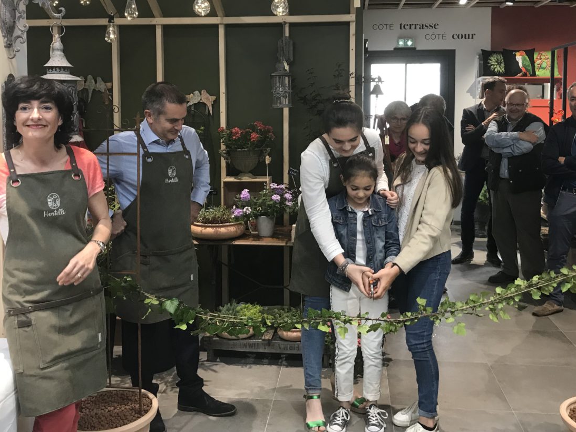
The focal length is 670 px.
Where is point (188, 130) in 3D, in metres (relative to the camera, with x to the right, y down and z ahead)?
(-0.48, -0.41, 3.20)

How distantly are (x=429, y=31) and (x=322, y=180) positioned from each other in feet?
23.9

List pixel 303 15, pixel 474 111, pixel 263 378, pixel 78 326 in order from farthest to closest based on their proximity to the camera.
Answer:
pixel 474 111, pixel 303 15, pixel 263 378, pixel 78 326

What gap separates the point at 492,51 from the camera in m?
9.26

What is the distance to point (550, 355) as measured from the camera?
14.0 feet

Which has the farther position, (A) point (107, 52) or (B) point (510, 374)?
(A) point (107, 52)

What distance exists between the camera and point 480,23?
372 inches

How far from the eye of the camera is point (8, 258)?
205 cm

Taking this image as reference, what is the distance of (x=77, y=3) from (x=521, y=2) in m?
6.75

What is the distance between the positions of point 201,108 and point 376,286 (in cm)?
249

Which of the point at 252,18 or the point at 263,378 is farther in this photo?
the point at 252,18

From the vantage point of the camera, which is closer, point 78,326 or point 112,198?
point 78,326

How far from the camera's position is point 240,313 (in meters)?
3.95

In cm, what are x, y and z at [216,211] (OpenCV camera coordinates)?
(-46, -3, 429)

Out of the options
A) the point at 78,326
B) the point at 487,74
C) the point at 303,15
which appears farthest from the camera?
the point at 487,74

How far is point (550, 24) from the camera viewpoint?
9.48 m

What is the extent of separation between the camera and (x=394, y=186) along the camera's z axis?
3.04 metres

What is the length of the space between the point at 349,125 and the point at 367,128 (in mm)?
345

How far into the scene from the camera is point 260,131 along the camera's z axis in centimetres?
458

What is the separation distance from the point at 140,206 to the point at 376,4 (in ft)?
24.3

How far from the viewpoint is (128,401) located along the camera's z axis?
2797 mm

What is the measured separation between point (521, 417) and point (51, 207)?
2.52 m

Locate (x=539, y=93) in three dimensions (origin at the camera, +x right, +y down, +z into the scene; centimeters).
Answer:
(361, -176, 960)
